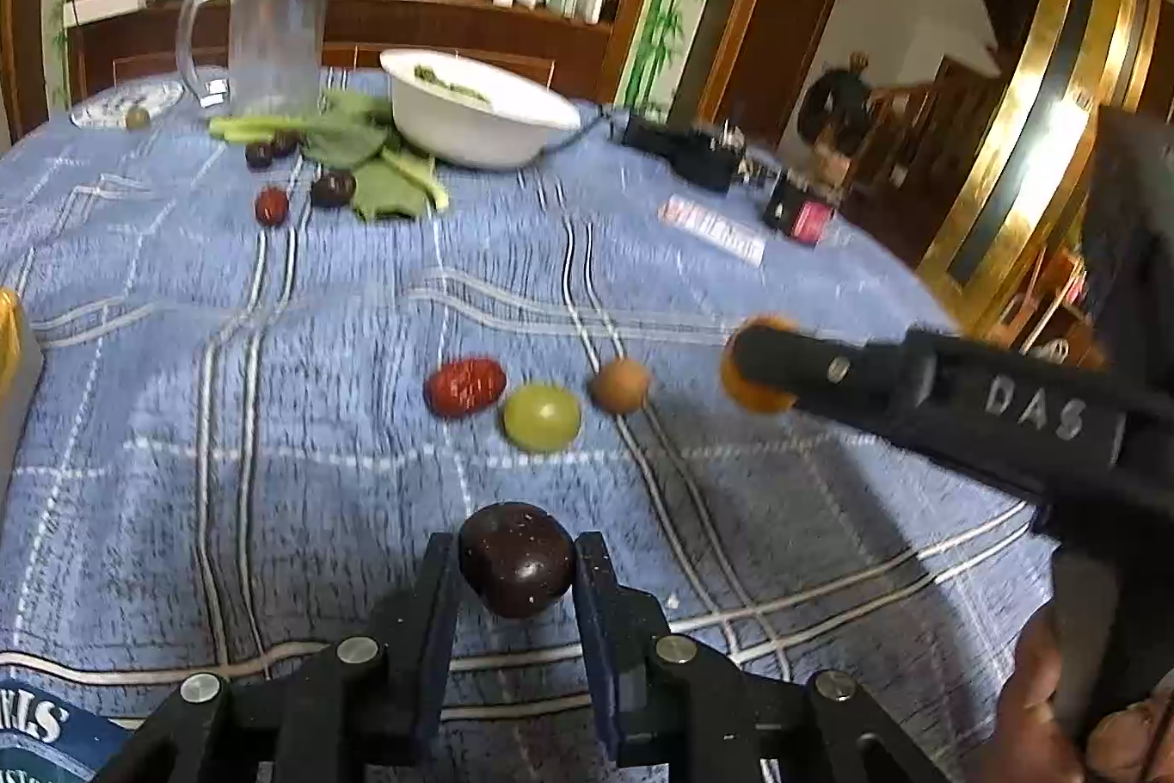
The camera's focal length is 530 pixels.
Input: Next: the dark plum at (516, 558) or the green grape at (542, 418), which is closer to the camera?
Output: The dark plum.
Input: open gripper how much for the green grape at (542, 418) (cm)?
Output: roughly 2.9 centimeters
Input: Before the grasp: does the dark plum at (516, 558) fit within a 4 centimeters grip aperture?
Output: yes
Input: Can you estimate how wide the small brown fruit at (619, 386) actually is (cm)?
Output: The small brown fruit at (619, 386): about 2.4 centimeters.
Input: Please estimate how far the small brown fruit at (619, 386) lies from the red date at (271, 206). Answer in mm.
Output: Just about 202 millimeters.
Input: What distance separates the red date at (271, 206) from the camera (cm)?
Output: I'd say 24.5 centimeters.
